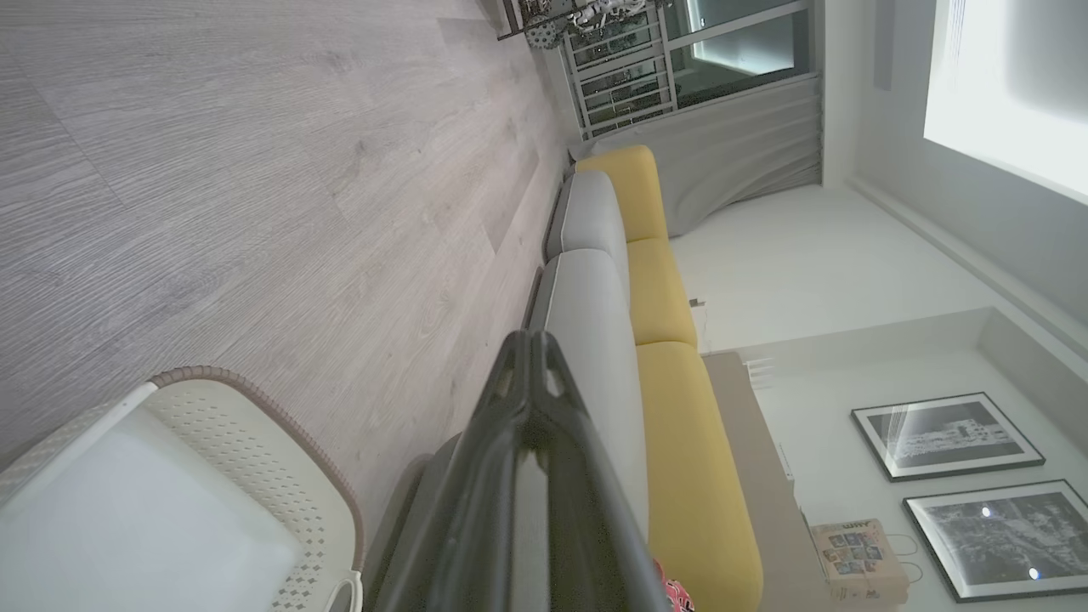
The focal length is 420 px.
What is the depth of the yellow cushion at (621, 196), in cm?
292.6
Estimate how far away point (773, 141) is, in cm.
345.0
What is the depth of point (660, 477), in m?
1.472
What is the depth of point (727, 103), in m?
3.343
